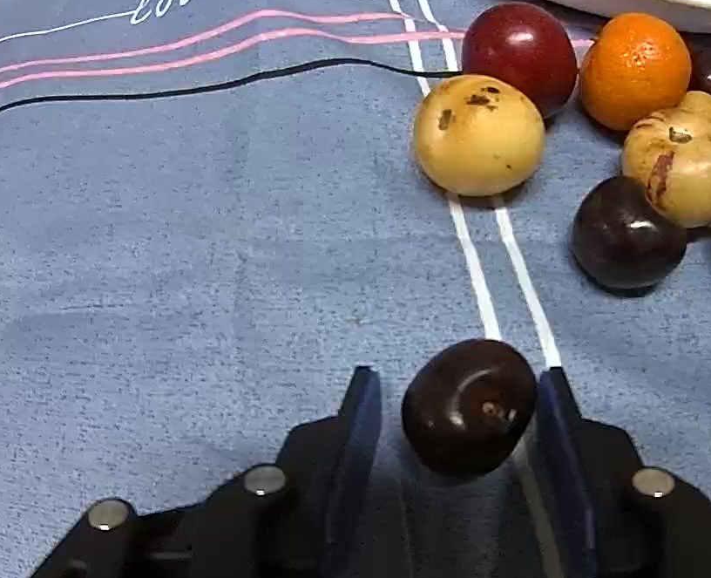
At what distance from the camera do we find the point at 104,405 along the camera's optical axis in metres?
0.132

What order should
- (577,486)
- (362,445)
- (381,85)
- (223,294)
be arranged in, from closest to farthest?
(577,486), (362,445), (223,294), (381,85)

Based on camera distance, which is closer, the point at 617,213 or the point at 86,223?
the point at 617,213

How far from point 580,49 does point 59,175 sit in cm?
21.5

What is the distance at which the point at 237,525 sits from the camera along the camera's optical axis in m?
0.074

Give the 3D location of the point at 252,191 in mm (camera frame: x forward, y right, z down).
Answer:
(166, -33, -30)

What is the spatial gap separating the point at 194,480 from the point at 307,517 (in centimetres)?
5.3

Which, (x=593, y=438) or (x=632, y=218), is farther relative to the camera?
(x=632, y=218)

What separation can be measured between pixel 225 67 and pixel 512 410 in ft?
0.564

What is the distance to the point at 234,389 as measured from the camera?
0.132 m

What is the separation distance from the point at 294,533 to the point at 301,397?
5.5 centimetres

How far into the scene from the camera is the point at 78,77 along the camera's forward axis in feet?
0.683

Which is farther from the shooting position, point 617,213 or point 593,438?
point 617,213

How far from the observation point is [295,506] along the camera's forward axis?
80mm

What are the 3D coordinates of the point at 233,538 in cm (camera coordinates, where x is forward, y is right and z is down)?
(7.1, -1.9, 3.6)

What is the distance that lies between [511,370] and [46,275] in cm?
14.5

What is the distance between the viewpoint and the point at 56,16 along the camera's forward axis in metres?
0.245

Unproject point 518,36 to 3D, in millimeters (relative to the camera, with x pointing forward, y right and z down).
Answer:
(151, 49, -80)

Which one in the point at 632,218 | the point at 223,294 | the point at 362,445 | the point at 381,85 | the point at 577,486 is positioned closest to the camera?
the point at 577,486

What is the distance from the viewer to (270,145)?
176mm

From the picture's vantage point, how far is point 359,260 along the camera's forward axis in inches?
5.87

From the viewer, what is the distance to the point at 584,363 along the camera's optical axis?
12.6 cm

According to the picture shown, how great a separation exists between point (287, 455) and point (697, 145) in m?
0.137
